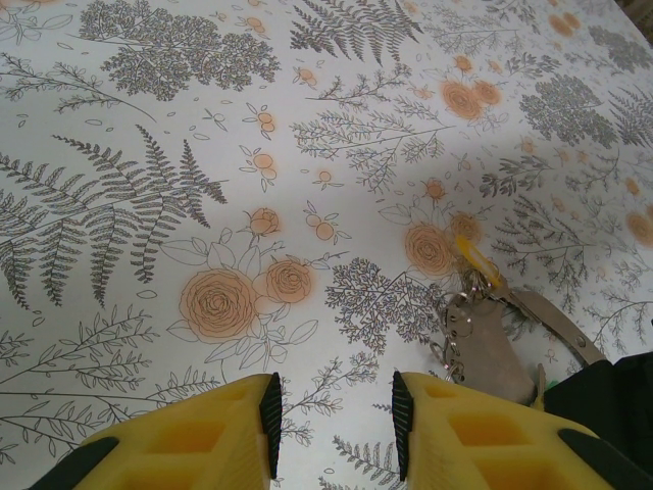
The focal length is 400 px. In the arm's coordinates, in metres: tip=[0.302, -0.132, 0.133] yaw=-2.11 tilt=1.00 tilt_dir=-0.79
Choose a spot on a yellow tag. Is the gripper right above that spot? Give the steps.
Yellow tag: at (482, 264)
Going straight down, the gripper lands at: (250, 427)
Gap right in the image: about 0.155 m
Gap up in the image: about 0.108 m
Image right, in the arm's axes = (cos(yaw), sin(yaw)) = (cos(-2.11), sin(-2.11)) = (-0.513, -0.858)
Image up, in the arm's axes = (-sin(yaw), cos(yaw)) = (0.858, -0.513)
Move = gap right * image right + gap up * image up = 0.155 * (-0.513, -0.858) + 0.108 * (0.858, -0.513) = (0.013, -0.188) m
Target = tip + move = (0.302, -0.132) + (0.013, -0.188) = (0.315, -0.320) m
Distance to move = sqrt(0.013^2 + (-0.188)^2) = 0.188 m
Lined up (within 0.02 m)? 0.188 >= 0.02, so no
